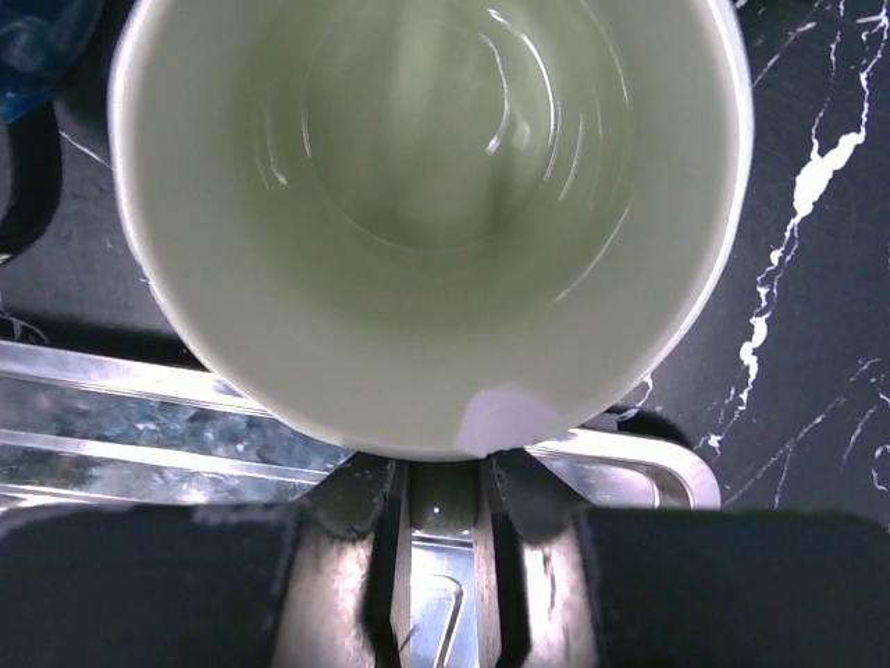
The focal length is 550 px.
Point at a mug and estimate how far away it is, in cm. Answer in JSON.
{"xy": [431, 223], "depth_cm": 15.5}
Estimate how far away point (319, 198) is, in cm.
14.3
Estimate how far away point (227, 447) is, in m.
0.189
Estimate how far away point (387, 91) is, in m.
0.138
